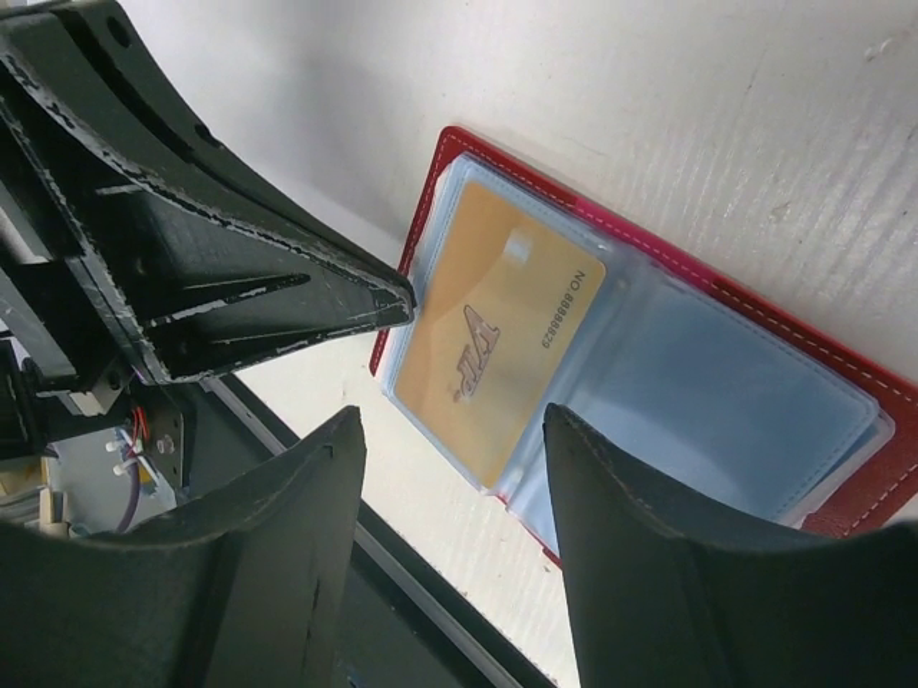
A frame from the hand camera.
Input: Should the camera swing left or right to carry the red cover at 875,493 away from the centre of the view?
1. left 2. right
Output: 1
Input: Starting from the middle of the photo, should the arm slide left or right to avoid the red cover at 875,493?
1. left 2. right
Output: 1
